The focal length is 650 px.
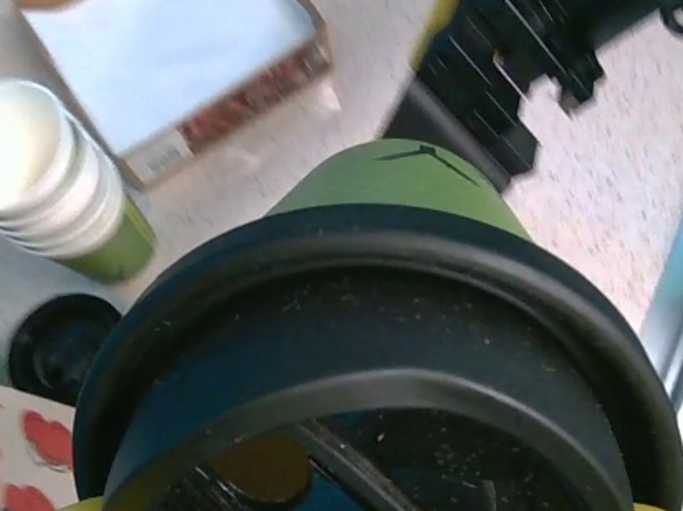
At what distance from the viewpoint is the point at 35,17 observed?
24.27 inches

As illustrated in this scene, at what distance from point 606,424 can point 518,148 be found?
0.180 m

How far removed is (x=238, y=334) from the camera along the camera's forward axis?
77mm

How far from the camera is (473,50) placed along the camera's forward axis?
0.779 feet

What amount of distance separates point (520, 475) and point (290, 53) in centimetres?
51.9

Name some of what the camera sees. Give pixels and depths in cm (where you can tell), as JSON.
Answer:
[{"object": "round black lid", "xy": [377, 472], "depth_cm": 7.7}, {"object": "takeout coffee", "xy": [402, 194]}]

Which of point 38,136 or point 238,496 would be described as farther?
point 38,136

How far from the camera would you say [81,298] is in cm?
49.0

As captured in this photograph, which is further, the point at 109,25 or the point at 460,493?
the point at 109,25

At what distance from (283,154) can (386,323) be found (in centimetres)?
51.6

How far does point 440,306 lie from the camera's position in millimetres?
76

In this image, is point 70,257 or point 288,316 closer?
point 288,316

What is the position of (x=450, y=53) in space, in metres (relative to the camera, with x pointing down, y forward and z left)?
(-0.071, 0.234, -0.039)

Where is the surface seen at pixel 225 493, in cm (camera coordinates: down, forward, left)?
(3.0, 8.0, 1.5)

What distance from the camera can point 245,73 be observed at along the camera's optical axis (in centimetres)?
58.6

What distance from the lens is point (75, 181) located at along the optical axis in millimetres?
406

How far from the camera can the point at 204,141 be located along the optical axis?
573 mm

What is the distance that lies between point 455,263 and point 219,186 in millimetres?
514
